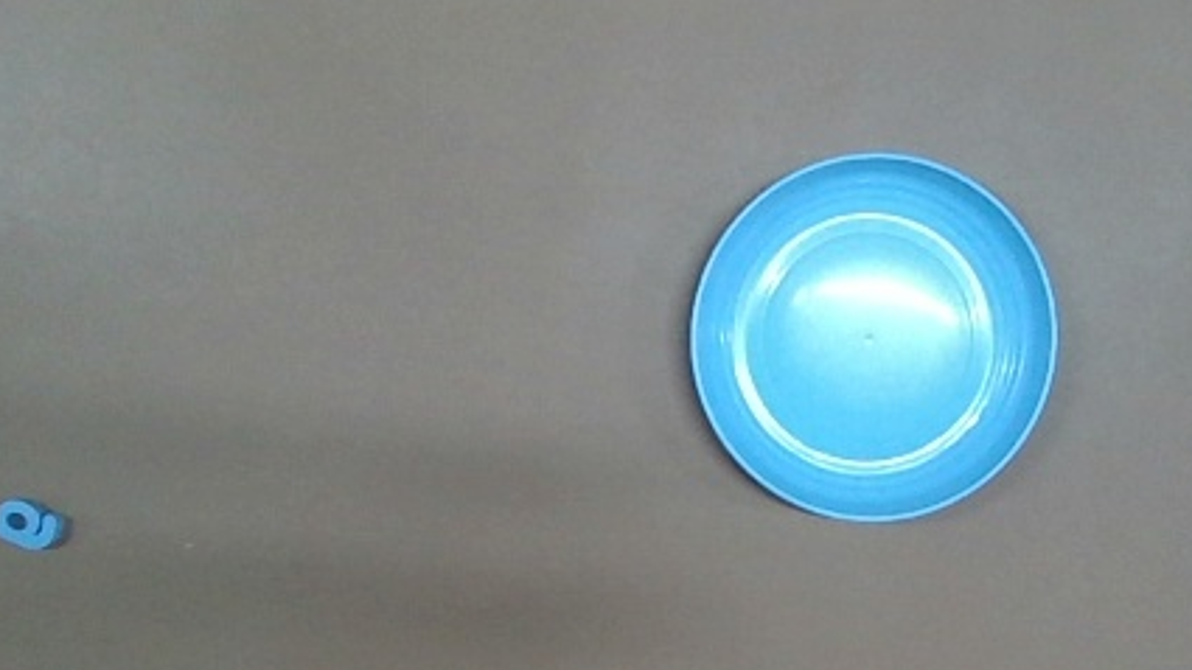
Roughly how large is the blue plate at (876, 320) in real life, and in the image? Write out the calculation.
Actual size ≈ 19.6 cm
Edges: (873, 155), (873, 520)
Apparent size = 520 - 155 = 365 px
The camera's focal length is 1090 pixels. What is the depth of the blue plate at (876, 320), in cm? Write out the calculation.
Depth = focal length × actual size / apparent size = 1090 × 19.6 / 365 = 58.5 cm
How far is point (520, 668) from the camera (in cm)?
61.7
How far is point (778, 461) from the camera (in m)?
0.60
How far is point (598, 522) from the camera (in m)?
0.61
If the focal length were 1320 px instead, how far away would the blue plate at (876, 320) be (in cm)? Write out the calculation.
Depth = focal length × actual size / apparent size = 1320 × 19.6 / 365 = 70.9 cm
